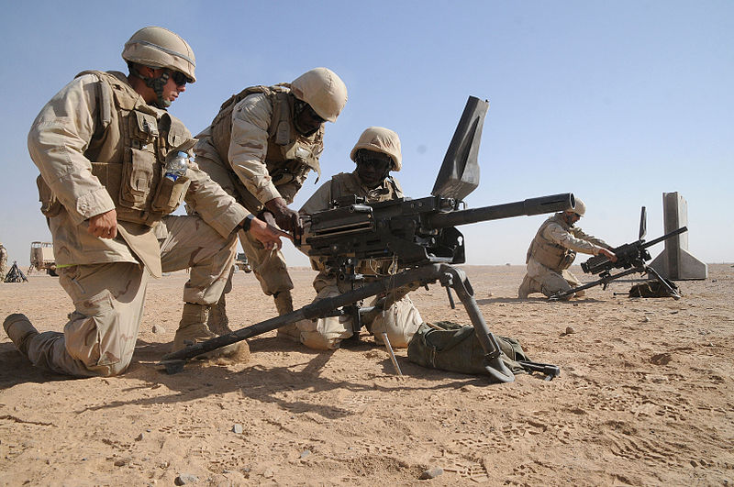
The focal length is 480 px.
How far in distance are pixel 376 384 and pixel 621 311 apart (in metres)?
4.81

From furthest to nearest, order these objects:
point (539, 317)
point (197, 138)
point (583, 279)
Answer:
point (583, 279), point (539, 317), point (197, 138)

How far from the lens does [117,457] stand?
2012mm

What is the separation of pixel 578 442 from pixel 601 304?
5948 millimetres

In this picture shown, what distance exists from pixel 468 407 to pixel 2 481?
205 centimetres

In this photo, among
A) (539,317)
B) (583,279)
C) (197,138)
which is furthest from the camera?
(583,279)

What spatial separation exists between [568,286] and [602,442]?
696 centimetres

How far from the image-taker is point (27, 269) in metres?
33.5

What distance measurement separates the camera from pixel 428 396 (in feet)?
9.13

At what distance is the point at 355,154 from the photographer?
16.1ft

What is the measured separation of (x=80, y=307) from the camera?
3.01 metres

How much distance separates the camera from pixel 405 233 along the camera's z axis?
3115mm

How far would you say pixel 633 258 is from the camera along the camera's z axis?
8.38 m

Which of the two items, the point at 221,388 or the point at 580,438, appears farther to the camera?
the point at 221,388

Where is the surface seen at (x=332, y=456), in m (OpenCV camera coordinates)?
(-0.15, 0.90, 2.03)

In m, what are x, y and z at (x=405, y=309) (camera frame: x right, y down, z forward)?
(0.35, 0.61, 4.42)

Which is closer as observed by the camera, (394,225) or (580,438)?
(580,438)

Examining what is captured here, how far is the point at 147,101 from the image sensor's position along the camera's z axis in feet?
11.5

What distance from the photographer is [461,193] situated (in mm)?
3760

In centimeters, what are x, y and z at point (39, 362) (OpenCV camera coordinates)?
(-226, 82, 331)

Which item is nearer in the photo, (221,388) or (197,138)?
(221,388)

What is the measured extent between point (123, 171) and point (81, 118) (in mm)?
386

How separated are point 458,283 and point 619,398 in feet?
3.53
